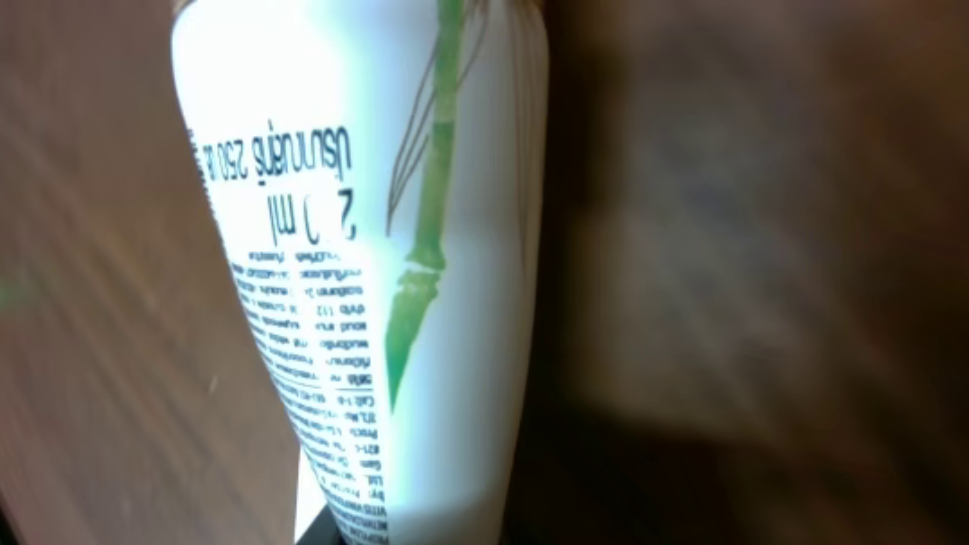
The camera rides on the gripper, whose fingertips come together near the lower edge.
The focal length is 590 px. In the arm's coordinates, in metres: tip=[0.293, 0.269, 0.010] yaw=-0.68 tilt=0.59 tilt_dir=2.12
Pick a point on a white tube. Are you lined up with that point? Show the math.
White tube: at (365, 101)
Spot straight below the gripper: (484, 476)
Error right in the picture ≈ 0.010 m (as if seen from straight overhead; perspective puts the point's pixel left of the landing spot)
Error up in the picture ≈ 0.064 m
Picture right, in the arm's axes = (cos(yaw), sin(yaw)) = (cos(-0.68), sin(-0.68)) = (0.778, -0.629)
Picture up, in the arm's axes = (-sin(yaw), cos(yaw)) = (0.629, 0.778)
Move = error right × picture right + error up × picture up = 0.010 × (0.778, -0.629) + 0.064 × (0.629, 0.778) = (0.048, 0.044) m
New position = tip + move = (0.293, 0.269) + (0.048, 0.044) = (0.341, 0.313) m
Distance to move = √(0.048² + 0.044²) = 0.065 m
Lined up (within 0.02 m)? 0.065 ≥ 0.02, so no
